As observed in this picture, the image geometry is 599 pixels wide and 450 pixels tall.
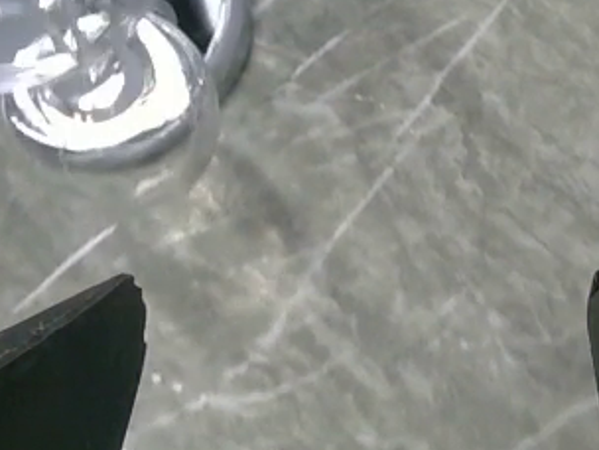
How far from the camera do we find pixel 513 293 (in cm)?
37.3

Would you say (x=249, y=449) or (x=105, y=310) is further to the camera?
(x=249, y=449)

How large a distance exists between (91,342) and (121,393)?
1.8cm

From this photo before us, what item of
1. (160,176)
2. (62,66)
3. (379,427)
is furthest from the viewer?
(160,176)

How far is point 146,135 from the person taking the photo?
0.389m

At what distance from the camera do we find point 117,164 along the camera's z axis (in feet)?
1.293

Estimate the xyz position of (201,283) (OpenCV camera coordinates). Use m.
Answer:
(-0.046, 0.028, 0.381)

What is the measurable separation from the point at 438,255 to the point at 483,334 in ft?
0.144

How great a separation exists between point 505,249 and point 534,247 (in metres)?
0.015

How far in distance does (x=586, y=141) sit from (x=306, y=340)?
17.4 cm

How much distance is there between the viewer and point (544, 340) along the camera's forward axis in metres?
0.368

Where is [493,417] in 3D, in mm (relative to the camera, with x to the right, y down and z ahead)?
(92, 91, 363)

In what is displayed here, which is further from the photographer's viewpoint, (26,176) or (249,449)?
(26,176)

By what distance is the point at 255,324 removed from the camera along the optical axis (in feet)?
1.235

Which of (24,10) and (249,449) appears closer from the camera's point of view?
(24,10)

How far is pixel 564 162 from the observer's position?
1.260 feet

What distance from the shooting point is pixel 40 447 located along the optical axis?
0.113 metres

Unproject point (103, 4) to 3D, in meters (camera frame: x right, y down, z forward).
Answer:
(-0.039, -0.044, 0.160)

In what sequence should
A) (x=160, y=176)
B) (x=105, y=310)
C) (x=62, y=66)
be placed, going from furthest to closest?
1. (x=160, y=176)
2. (x=62, y=66)
3. (x=105, y=310)

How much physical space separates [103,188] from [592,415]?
0.856 feet

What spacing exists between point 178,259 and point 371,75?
134 mm

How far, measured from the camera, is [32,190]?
15.51 inches

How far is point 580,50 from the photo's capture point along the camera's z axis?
0.395m
